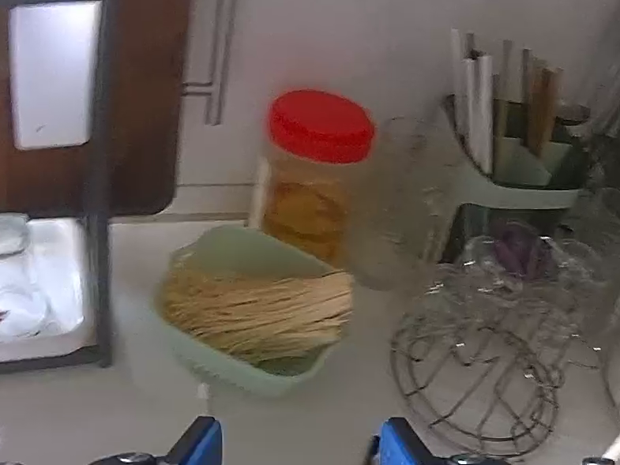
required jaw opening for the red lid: 87mm
